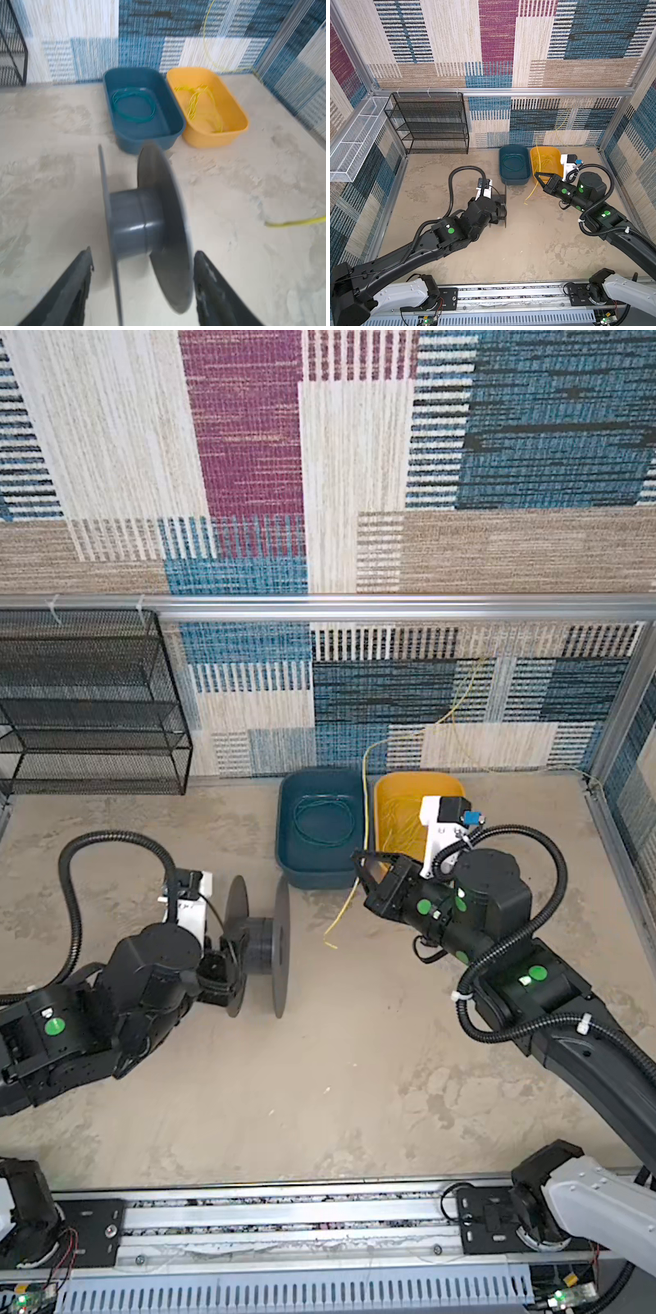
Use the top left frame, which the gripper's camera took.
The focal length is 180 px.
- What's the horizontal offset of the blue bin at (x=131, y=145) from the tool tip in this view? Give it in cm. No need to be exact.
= 2 to the left
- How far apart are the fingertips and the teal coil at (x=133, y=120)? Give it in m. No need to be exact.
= 0.41
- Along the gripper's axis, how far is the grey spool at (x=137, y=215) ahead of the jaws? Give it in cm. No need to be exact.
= 9
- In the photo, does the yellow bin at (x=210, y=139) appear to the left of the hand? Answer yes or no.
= no
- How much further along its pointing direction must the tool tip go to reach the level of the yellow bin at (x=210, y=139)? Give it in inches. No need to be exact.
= 13
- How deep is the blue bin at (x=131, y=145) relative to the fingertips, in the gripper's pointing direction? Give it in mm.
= 289
